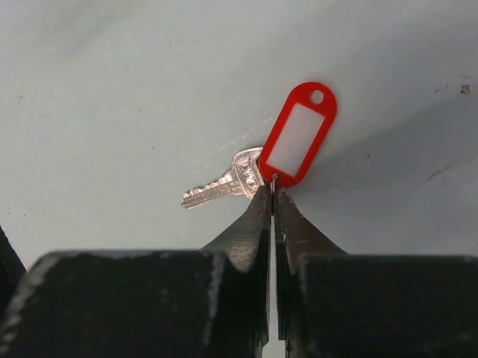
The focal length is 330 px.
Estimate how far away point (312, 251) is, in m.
0.079
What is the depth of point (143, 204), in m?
0.170
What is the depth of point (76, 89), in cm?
16.9
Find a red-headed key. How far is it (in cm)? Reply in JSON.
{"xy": [307, 116], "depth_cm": 14.7}
